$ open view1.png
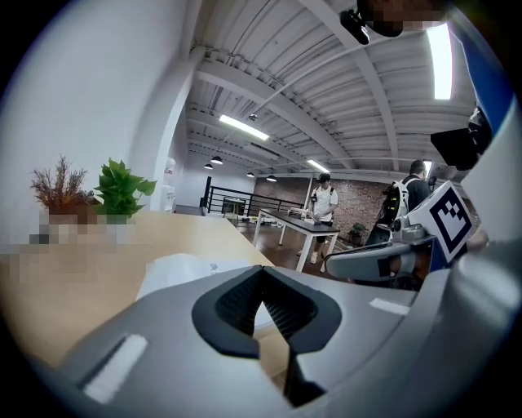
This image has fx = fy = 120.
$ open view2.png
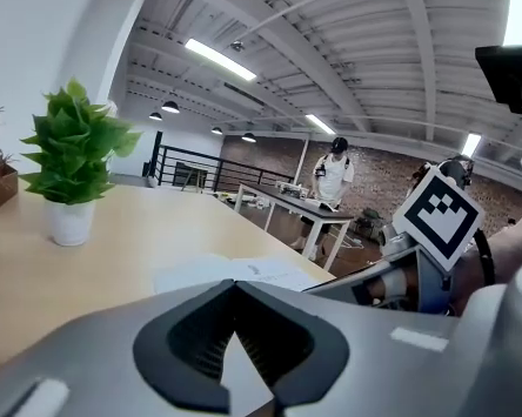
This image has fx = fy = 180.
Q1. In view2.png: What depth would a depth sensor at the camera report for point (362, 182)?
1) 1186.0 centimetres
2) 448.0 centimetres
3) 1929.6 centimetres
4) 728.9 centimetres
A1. 2

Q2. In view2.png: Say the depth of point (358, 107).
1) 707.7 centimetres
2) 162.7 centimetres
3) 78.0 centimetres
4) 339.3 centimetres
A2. 4

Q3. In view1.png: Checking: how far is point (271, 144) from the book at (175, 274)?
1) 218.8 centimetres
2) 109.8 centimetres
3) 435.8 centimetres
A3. 3

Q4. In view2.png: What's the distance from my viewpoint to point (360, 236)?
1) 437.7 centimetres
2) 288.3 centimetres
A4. 1

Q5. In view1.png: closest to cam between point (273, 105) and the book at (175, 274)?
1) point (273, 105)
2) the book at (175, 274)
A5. 2

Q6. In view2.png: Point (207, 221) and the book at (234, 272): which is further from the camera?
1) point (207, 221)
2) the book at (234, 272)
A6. 1

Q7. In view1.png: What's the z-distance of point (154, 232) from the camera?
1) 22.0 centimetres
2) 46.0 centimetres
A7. 2

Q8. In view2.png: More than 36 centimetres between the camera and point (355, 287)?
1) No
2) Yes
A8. 1

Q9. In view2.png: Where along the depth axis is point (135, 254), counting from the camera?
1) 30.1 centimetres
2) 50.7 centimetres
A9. 1

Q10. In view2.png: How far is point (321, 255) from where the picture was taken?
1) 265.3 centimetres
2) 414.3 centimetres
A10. 1

